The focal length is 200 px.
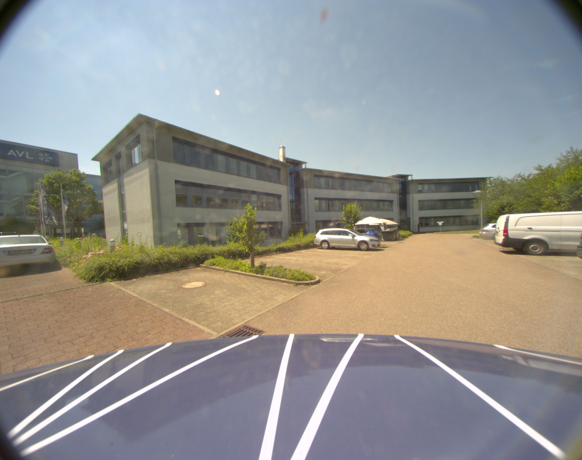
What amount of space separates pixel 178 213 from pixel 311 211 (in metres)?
17.2

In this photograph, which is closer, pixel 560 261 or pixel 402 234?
pixel 560 261

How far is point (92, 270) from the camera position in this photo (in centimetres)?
604

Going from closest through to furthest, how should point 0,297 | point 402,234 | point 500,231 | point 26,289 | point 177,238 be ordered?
point 0,297 → point 26,289 → point 500,231 → point 177,238 → point 402,234

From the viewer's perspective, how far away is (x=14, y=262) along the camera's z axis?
7.24 meters

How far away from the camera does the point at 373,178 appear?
34.1m

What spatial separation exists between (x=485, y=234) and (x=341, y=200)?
17.0 metres

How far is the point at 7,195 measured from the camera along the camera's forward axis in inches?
1203

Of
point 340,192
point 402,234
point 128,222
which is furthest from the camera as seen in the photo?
point 340,192

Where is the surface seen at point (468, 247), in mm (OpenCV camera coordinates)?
(10930, 956, 12702)

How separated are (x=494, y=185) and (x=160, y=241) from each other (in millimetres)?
42035

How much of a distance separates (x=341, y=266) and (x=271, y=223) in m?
15.3

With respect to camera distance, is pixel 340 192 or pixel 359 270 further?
pixel 340 192

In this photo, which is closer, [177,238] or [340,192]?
[177,238]

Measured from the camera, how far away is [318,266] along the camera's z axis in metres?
8.63

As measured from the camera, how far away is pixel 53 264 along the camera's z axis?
27.8ft

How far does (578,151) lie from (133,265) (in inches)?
1507

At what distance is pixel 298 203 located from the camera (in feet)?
94.9

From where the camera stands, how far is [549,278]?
564cm

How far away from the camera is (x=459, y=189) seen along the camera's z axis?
38962mm

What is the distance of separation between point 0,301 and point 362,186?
3485 cm

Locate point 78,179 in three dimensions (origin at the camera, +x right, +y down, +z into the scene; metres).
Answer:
(-30.64, -7.59, 29.34)

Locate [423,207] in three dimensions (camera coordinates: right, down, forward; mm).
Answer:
(24888, -4609, 38648)
